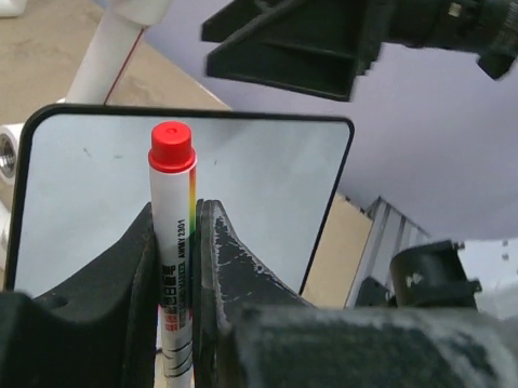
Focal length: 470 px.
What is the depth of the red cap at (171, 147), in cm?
10.1
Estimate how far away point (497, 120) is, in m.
0.643
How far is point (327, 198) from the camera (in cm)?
44.6
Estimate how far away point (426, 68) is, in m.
0.662
